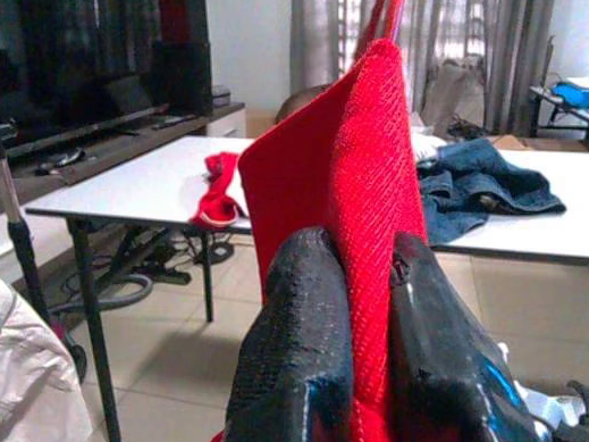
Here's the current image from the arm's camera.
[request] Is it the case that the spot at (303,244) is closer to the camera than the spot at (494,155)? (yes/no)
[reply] Yes.
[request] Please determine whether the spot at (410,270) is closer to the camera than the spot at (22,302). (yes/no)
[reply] Yes.
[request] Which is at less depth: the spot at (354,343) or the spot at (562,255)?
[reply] The spot at (354,343).
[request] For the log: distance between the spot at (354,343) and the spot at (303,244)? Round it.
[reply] ~2 centimetres.
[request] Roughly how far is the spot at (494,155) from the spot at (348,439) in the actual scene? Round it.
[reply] ~89 centimetres.
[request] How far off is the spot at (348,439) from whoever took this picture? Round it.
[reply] ~6 centimetres.
